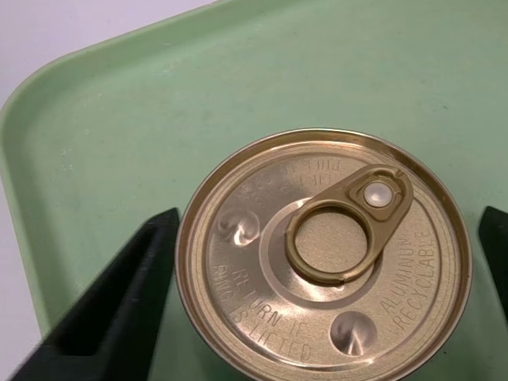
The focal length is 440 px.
The real width of the tin can is roughly 65 mm.
